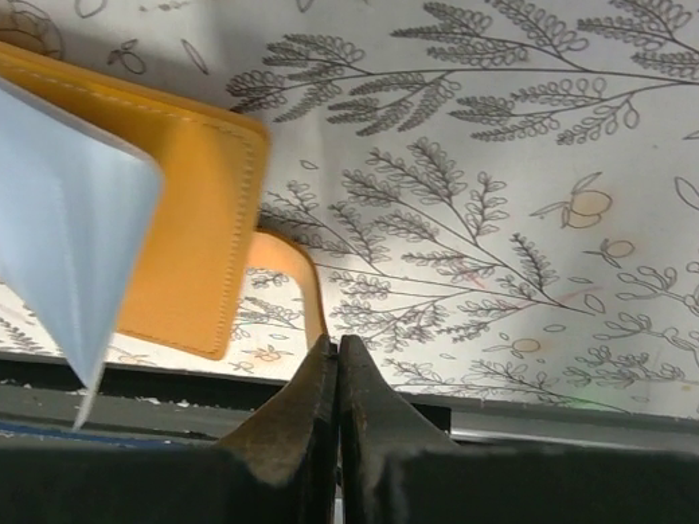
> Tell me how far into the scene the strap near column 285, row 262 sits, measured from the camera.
0.170 metres
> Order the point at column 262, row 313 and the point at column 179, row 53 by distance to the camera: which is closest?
The point at column 179, row 53
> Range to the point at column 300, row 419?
0.091 metres
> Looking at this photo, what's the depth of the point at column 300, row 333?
0.209 metres
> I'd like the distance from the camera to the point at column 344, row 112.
0.129 metres
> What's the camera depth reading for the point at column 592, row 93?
0.118 metres
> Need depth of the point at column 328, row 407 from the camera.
0.098 metres
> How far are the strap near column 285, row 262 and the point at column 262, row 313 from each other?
0.037 metres
